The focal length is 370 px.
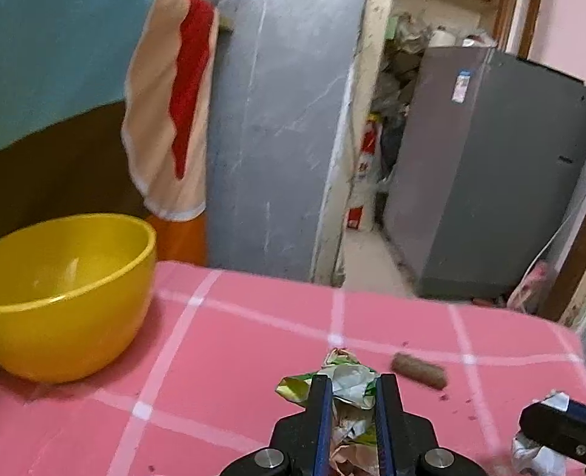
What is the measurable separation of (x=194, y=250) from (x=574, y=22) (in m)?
1.611

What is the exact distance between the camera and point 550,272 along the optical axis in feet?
3.306

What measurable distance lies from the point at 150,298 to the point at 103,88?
6.88 inches

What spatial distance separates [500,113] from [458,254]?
47.0 cm

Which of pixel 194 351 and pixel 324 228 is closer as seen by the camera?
pixel 194 351

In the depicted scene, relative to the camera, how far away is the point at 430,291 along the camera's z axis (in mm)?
1169

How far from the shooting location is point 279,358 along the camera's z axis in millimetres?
230

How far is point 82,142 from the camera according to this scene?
0.258 m

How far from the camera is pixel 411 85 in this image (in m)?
1.346

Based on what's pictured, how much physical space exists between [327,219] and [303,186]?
3.18 inches

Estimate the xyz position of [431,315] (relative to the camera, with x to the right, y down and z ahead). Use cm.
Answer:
(11.7, 6.5, 29.5)

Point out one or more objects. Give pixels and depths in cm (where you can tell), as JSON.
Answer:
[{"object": "pink checked tablecloth", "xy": [202, 367], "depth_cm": 20.9}, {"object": "yellow bowl", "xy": [56, 295]}, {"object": "grey appliance", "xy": [492, 173], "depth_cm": 97.3}]

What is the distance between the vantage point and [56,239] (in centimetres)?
23.9

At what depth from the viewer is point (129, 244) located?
9.55 inches

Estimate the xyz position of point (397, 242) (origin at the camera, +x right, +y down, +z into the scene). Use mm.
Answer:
(389, 14, 1361)

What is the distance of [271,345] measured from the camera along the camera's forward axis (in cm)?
23.9

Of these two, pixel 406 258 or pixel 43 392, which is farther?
pixel 406 258

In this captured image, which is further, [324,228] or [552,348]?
[324,228]
